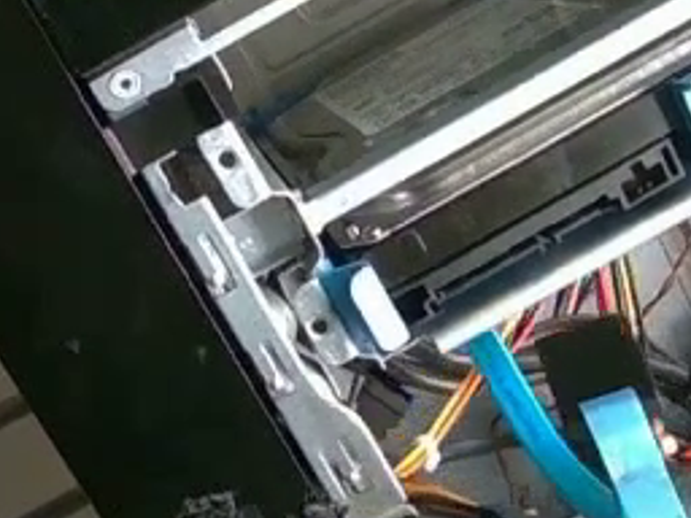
Tell me how much more distant the spot at pixel <411, 63> is than the spot at pixel <217, 400>. Tell me briefly.
by 11.3 centimeters
Tell me how much more distant the spot at pixel <686, 227> is than the spot at pixel <74, 354>. Tell me briefly.
by 21.0 centimeters
Tell me how much more distant the spot at pixel <657, 200> is than the spot at pixel <144, 468>. Tell me briefly.
by 3.4 centimeters
How far into the scene is the spot at pixel <171, 505>, counting from the camera? Tell me briefly.
Roughly 19.1 centimeters from the viewpoint.
I want to know how far the spot at pixel <411, 63> is from the spot at pixel <74, 354>. Tell me briefly.
I'd say 15.4 centimeters.
